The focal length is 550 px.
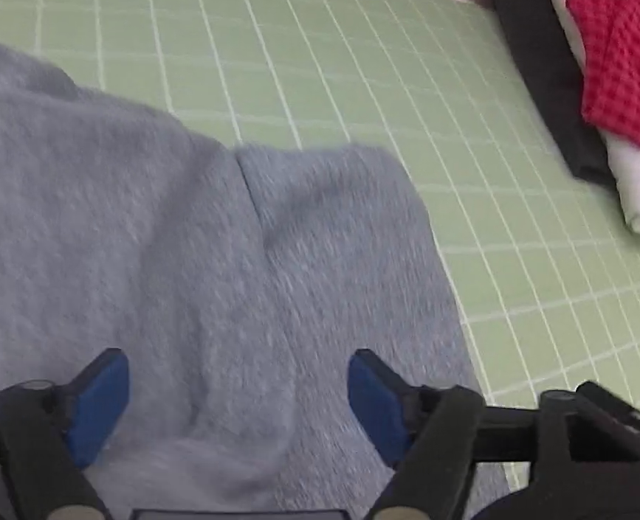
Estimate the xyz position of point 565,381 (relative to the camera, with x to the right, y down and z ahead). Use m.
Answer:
(0.163, 0.080, 0.333)

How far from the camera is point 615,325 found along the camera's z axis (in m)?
0.39

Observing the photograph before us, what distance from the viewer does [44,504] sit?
0.197 feet

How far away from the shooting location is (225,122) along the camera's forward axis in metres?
0.31

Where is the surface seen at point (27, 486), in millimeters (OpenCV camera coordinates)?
(-38, 32, 63)

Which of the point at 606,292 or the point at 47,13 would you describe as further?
the point at 606,292

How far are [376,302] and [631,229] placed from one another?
0.36m

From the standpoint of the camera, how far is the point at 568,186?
0.46m

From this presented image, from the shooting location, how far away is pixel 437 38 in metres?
0.48

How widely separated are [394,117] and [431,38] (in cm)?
15.1

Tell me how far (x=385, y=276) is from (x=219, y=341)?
0.315 feet

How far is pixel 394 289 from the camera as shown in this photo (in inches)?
10.83

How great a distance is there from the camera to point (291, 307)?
0.25m

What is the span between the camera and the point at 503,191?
402 millimetres

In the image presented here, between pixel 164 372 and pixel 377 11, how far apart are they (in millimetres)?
390

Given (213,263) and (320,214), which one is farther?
(320,214)

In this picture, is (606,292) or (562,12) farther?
(562,12)
